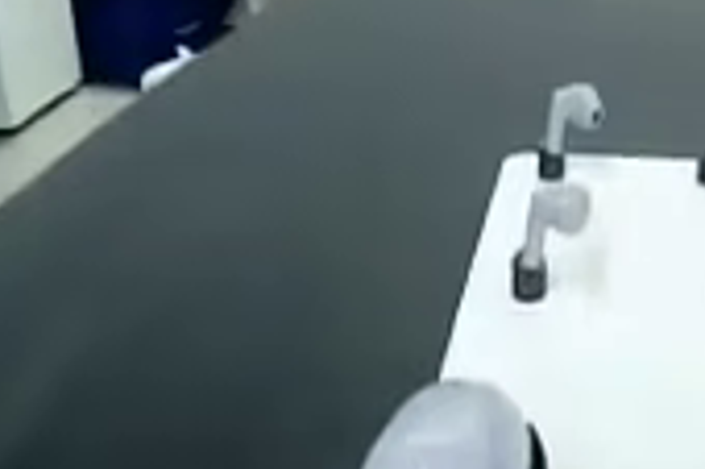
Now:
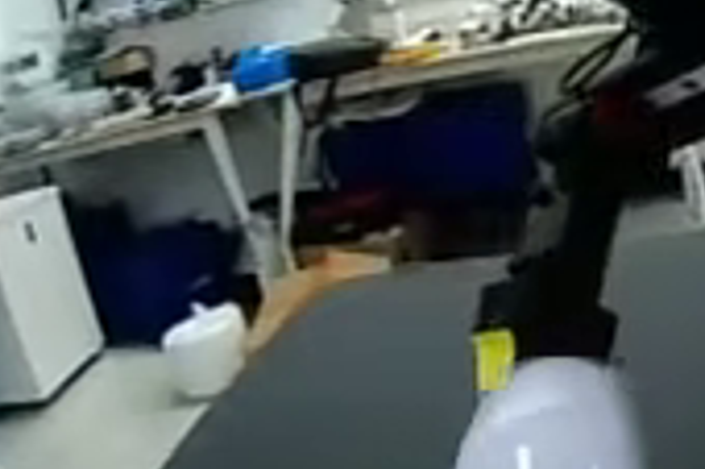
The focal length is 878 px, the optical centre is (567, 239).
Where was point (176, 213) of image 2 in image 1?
out of view
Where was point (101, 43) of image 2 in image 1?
out of view
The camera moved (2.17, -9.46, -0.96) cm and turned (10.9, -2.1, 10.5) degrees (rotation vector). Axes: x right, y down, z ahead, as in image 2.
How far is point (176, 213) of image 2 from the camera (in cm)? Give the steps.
Match in image 1: out of view, so can't triangulate
Depth ≈ 310.6 cm
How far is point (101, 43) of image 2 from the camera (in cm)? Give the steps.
Match in image 1: out of view, so can't triangulate
Depth ≈ 313.7 cm
